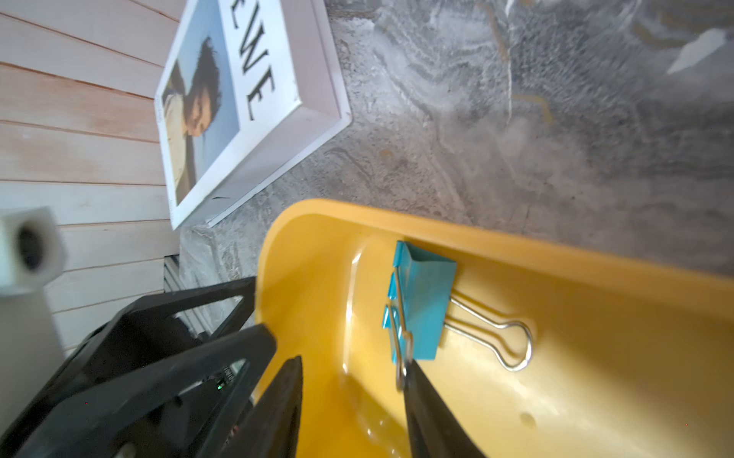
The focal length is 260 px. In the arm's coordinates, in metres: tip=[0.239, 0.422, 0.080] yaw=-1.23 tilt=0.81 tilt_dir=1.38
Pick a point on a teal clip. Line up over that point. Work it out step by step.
Teal clip: pixel (427, 300)
Spot straight below the gripper: (406, 334)
Gap right in the image ≈ 0.009 m
Gap up in the image ≈ 0.016 m
Image right, in the arm's axes = (cos(yaw), sin(yaw)) = (cos(-1.23), sin(-1.23)) = (0.334, -0.942)
Image up, in the arm's axes = (-sin(yaw), cos(yaw)) = (0.942, 0.334)
Move = gap right × image right + gap up × image up = 0.009 × (0.334, -0.942) + 0.016 × (0.942, 0.334) = (0.018, -0.003) m
Target = tip + move = (0.239, 0.422) + (0.018, -0.003) = (0.257, 0.419) m
Distance to move = √(0.018² + (-0.003)²) = 0.018 m
Already lined up (within 0.02 m)? 0.018 < 0.02, so yes
